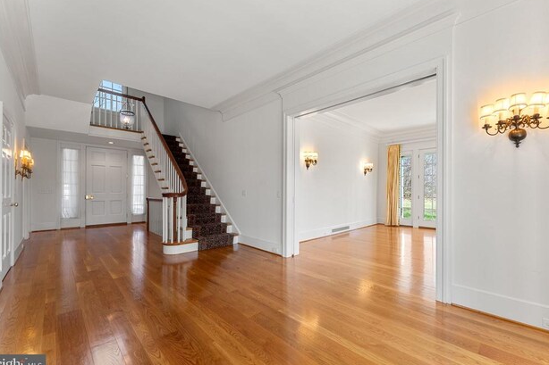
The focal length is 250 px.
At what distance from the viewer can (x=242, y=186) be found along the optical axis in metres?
5.25

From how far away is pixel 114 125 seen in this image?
7671 millimetres

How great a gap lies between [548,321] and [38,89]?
24.3 ft

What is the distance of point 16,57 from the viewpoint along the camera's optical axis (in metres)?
3.16

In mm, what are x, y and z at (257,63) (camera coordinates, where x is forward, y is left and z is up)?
(3676, 247, 1743)

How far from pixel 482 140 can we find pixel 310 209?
3.69 m

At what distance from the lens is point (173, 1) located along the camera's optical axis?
2.41 m

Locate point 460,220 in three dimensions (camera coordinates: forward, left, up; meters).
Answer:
(2.50, -1.84, -0.38)

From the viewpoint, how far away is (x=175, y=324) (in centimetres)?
213

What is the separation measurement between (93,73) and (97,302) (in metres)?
3.35

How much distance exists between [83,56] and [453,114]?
457 centimetres

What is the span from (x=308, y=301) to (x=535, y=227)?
6.84 ft

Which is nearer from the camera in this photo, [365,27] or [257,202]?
[365,27]

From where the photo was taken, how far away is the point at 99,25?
108 inches

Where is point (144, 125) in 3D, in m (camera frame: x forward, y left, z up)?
(6.98, 3.67, 1.61)

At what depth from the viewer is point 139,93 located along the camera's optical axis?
30.0 feet

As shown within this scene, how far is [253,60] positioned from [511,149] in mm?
3101

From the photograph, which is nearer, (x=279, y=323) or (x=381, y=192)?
(x=279, y=323)

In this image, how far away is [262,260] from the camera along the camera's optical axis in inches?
162

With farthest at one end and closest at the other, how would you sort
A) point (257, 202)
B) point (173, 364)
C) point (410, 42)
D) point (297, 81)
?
1. point (257, 202)
2. point (297, 81)
3. point (410, 42)
4. point (173, 364)

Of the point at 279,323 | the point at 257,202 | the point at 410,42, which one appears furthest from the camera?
the point at 257,202

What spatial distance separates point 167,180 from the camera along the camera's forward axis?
18.1 feet

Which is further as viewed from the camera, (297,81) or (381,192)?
(381,192)
